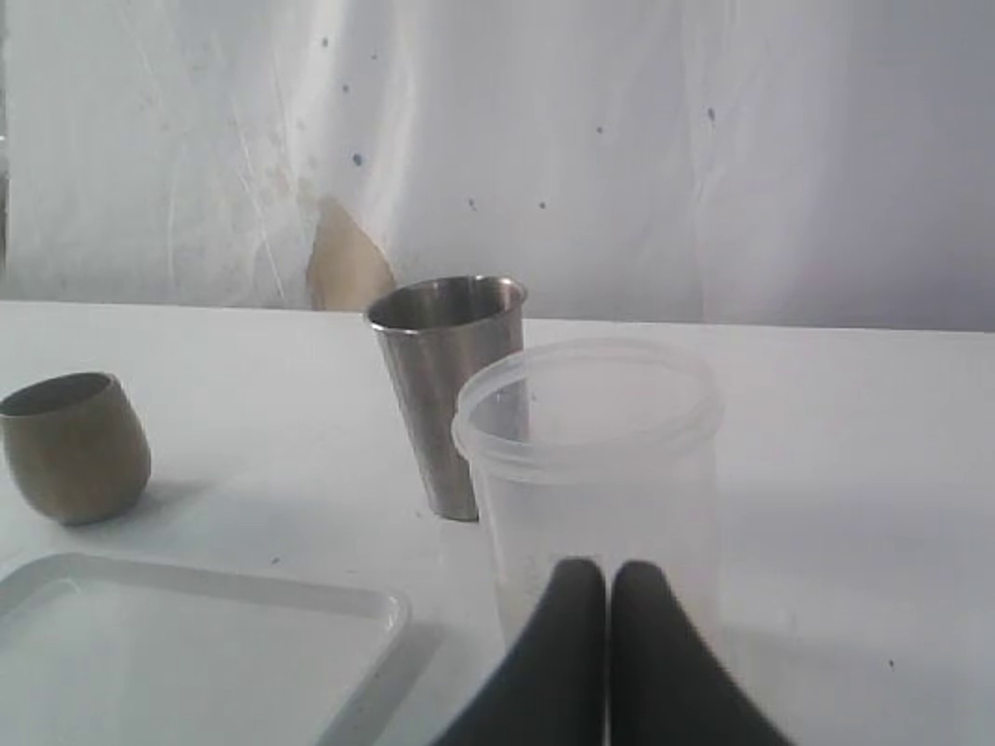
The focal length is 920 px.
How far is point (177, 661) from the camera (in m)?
0.442
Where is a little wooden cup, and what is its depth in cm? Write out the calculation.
Location: (75, 446)
Edges: (53, 379), (100, 521)
Apparent size = √((100 - 53)² + (521 - 379)²) = 150 px
Physical size ≈ 9.4 cm
Distance from the camera = focal length × physical size / apparent size = 920 × 9.4 / 150 = 57.7 cm
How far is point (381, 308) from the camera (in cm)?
52.7
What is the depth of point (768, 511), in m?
0.516
